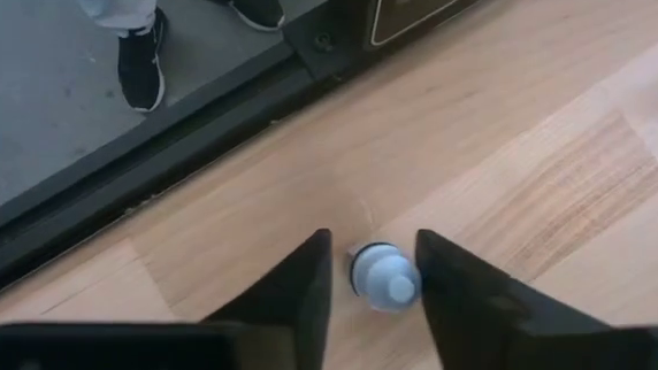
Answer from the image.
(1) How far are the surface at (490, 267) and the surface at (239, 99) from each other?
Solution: 101 millimetres
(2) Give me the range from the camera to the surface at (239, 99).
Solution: 137 millimetres
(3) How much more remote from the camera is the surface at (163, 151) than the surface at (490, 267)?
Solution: 52 millimetres
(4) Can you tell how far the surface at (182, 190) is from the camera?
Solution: 135 millimetres
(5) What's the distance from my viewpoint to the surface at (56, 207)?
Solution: 129 millimetres
